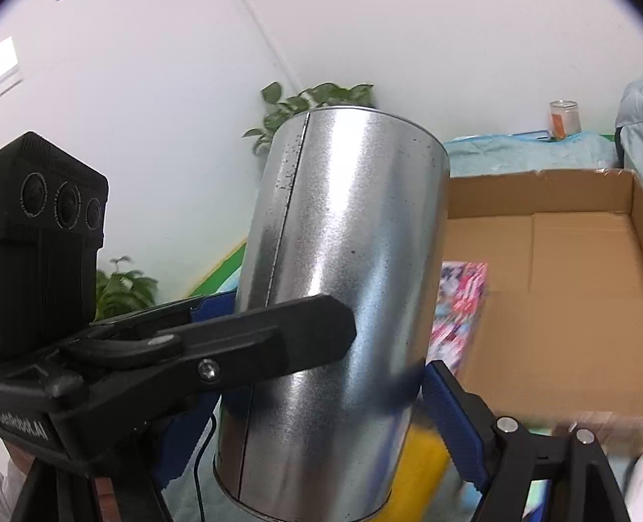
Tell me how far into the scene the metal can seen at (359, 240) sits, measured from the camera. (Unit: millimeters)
88 mm
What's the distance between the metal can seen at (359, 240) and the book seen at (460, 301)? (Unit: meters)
0.281 m
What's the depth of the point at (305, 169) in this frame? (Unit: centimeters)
9.5 cm
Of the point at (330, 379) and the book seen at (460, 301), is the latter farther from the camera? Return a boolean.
true
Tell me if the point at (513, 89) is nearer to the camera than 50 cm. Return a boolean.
false
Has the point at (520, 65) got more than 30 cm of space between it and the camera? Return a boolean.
true
